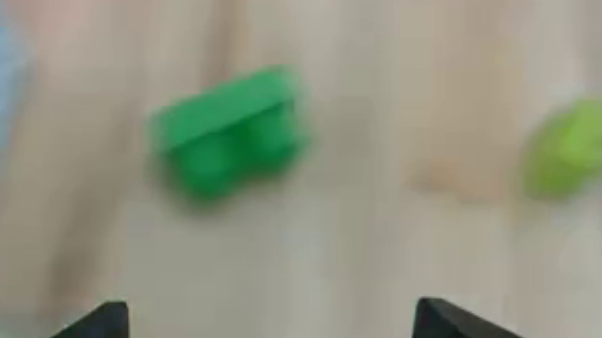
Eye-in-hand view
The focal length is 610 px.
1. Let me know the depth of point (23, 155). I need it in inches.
approx. 10.6 inches
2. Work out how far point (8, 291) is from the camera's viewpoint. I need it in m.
approx. 0.241 meters
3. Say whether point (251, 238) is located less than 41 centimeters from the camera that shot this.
yes
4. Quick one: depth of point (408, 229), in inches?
approx. 10.9 inches
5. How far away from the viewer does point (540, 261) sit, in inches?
approx. 10.9 inches
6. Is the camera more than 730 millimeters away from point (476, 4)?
no
